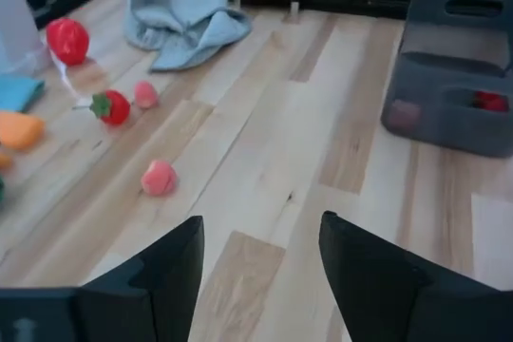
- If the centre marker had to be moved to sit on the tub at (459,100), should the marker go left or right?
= right
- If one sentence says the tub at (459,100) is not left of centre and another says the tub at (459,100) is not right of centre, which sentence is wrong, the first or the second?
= the second
